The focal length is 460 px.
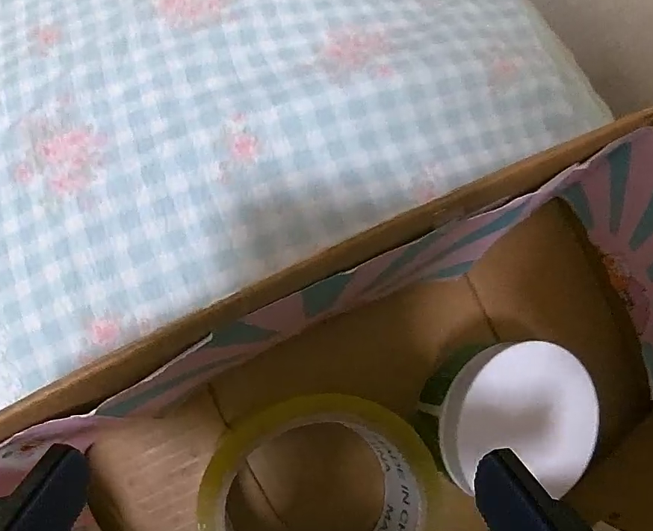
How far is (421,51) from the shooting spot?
0.829 ft

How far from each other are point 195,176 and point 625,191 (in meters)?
0.205

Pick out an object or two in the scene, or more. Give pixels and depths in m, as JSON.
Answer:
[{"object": "yellow tape roll", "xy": [321, 509], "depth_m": 0.178}, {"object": "blue checked cloth", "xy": [134, 87], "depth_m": 0.221}, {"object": "white lid", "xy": [519, 416], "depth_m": 0.150}]

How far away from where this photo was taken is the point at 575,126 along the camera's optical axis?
257 mm

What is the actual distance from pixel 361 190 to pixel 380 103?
55 millimetres

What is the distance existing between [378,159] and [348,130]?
0.071ft

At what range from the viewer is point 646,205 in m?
0.174

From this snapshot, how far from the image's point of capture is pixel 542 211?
229 millimetres

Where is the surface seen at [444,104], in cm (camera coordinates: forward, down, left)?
(24.4, -9.1, -6.7)

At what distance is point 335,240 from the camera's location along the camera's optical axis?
0.215 metres

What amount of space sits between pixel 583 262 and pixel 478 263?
0.070 meters

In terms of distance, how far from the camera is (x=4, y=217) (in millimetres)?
193

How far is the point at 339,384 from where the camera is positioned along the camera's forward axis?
0.630ft

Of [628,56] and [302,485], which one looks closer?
[302,485]

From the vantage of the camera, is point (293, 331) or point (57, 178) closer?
point (293, 331)

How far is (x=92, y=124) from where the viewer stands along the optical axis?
0.212 meters

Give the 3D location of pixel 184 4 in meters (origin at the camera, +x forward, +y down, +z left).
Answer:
(0.240, -0.162, 0.081)
